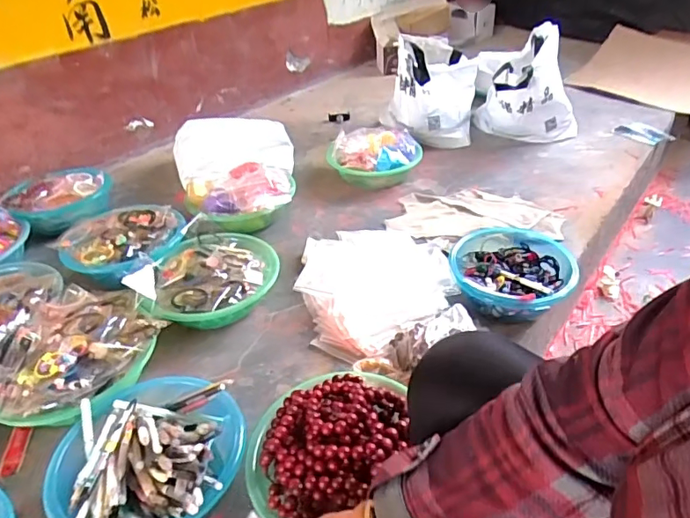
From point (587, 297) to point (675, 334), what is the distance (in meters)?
1.03

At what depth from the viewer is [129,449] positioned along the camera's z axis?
2.127 feet

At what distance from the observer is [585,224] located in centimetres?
112.0

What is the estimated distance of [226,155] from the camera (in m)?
1.51

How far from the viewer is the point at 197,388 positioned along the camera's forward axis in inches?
29.09

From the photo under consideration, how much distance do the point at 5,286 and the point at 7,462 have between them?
331 millimetres

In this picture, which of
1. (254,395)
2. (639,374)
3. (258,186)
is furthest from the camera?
(258,186)

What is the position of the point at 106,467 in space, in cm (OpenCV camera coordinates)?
(-27.8, 24.5, 62.8)

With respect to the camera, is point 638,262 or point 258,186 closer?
point 258,186

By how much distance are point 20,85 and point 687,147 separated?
2.07m

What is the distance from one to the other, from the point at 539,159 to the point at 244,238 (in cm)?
85.4

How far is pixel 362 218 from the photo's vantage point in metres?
1.19

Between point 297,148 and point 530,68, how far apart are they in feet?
2.23

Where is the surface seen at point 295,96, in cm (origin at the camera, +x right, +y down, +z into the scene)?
(-17.8, -59.5, 189.7)

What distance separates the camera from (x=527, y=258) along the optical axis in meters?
0.96

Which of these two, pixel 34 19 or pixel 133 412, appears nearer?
pixel 133 412

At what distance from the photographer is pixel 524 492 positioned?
0.34 m

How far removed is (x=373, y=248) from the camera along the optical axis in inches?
41.41

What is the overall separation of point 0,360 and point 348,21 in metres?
1.80

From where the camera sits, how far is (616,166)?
4.321 feet

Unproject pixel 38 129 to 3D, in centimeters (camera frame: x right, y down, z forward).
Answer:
(-75.9, -32.1, 134.1)

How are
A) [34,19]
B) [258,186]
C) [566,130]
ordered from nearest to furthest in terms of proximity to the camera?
[258,186]
[34,19]
[566,130]

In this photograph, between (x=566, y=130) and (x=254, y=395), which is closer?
(x=254, y=395)
